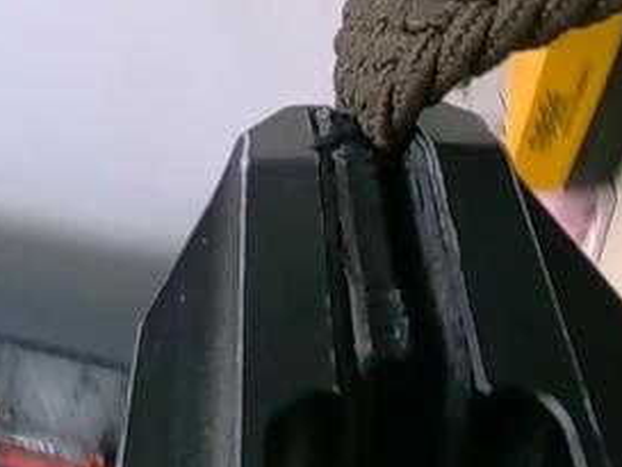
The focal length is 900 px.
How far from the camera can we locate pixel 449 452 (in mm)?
63

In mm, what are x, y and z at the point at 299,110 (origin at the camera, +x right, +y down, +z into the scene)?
(-1, -11, 83)

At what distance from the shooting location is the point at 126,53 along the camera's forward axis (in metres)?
0.87

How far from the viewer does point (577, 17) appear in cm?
6.9

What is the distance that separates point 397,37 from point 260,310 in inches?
1.12

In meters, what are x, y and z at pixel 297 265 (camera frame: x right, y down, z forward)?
(-0.001, 0.002, 0.065)

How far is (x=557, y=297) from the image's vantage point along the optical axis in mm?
65

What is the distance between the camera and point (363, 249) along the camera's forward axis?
0.226 feet

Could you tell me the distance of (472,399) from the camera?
0.06 m

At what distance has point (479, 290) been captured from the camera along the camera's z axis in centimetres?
6.4

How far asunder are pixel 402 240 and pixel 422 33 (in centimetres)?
1.8

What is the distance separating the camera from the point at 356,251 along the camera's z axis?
0.226 feet

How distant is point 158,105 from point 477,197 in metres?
0.87

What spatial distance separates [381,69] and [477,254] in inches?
0.81

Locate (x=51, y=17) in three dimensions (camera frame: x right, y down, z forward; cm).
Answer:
(-25.2, -21.0, 85.5)

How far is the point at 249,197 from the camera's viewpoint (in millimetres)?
70
